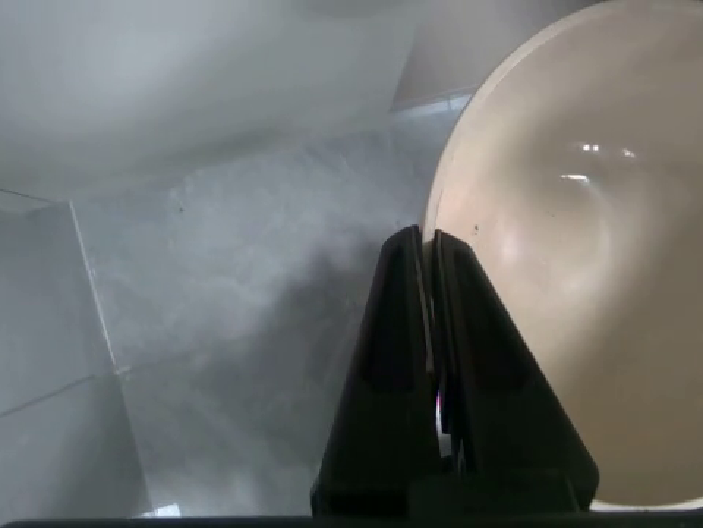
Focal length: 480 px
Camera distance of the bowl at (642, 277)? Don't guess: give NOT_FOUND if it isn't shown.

0.164 meters.

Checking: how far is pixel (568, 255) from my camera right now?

0.169 meters.

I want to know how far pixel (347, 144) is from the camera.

0.688 meters.

